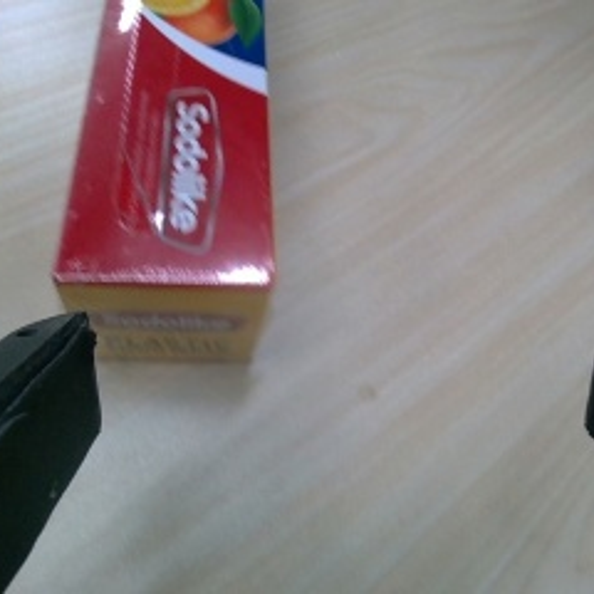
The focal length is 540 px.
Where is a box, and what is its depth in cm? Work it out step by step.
Position in the image: (169, 243)
Edges: (73, 180), (268, 180)
Size in the image = 268 - 73 = 195 px
Actual size ≈ 4.9 cm
Distance from the camera = focal length · actual size / size in the image = 540 · 4.9 / 195 = 13.6 cm
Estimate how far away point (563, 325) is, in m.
0.205
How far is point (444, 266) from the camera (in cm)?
20.8
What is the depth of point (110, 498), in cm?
15.0
